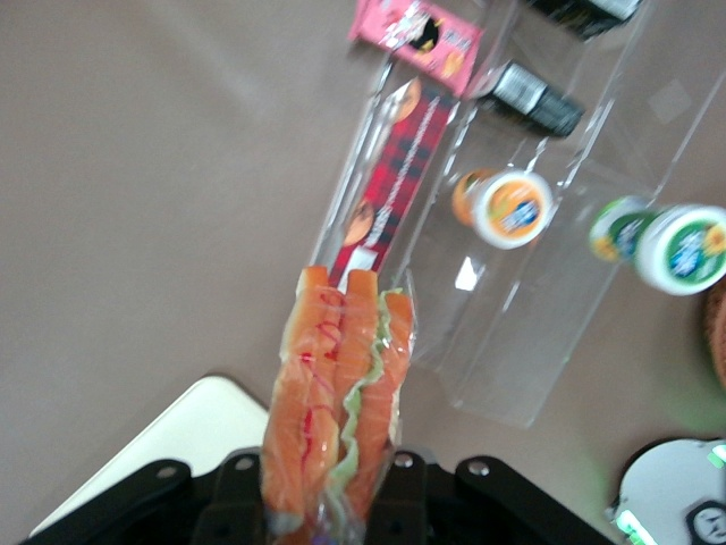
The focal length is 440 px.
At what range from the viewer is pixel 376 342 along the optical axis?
0.460 ft

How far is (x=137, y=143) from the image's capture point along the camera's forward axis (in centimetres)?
45.6

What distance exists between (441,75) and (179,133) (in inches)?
10.74

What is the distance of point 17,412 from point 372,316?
603 millimetres

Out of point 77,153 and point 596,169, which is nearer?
point 77,153

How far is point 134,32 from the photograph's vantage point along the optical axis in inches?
16.81

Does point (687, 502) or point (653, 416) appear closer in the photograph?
point (687, 502)

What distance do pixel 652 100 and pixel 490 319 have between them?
0.313 metres

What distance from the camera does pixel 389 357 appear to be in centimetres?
13.8

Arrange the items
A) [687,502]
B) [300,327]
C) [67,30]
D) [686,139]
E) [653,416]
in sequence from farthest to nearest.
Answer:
[653,416], [687,502], [686,139], [67,30], [300,327]

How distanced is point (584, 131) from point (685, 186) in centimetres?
14.5

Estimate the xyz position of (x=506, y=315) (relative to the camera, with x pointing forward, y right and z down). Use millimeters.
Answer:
(400, 127, 38)

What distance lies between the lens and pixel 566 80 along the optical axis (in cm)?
45.7

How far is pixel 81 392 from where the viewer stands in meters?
0.531

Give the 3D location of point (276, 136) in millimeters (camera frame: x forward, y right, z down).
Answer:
(461, -97, -144)

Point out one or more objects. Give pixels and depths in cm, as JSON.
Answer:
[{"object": "tray", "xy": [187, 438], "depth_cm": 55.1}, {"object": "sandwich", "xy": [340, 387], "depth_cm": 12.4}]

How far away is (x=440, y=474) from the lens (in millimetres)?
105

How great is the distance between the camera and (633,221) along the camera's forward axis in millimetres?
305
